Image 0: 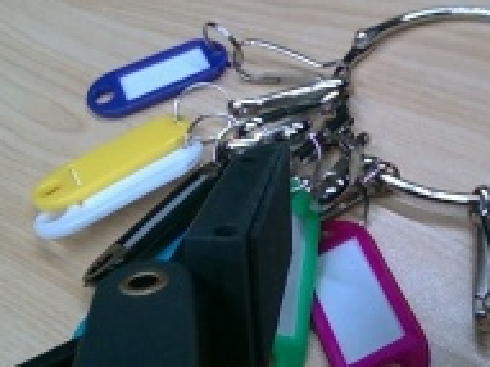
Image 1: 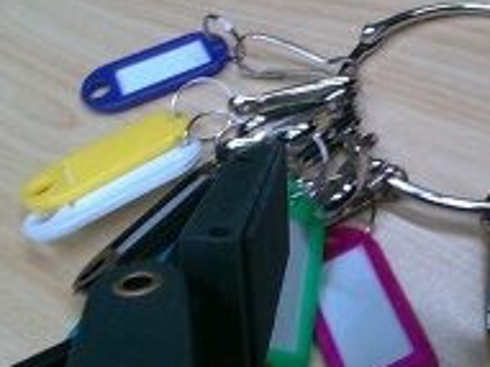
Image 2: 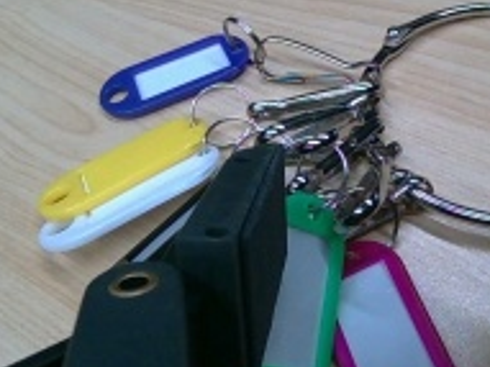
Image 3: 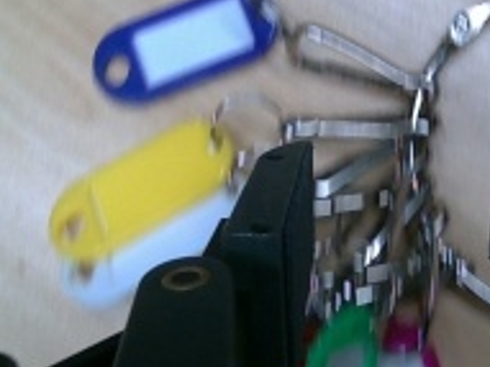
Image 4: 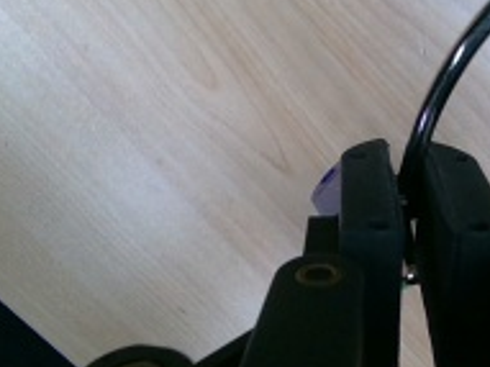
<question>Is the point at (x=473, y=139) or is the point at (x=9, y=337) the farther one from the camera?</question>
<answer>the point at (x=9, y=337)</answer>
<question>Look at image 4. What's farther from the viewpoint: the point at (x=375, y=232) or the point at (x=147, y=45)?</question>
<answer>the point at (x=147, y=45)</answer>
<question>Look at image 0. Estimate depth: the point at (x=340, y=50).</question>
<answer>189 mm</answer>
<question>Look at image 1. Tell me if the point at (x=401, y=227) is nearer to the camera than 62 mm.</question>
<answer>no</answer>
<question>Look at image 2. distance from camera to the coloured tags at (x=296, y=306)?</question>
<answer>116 mm</answer>
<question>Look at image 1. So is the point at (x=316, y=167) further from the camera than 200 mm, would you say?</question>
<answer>no</answer>
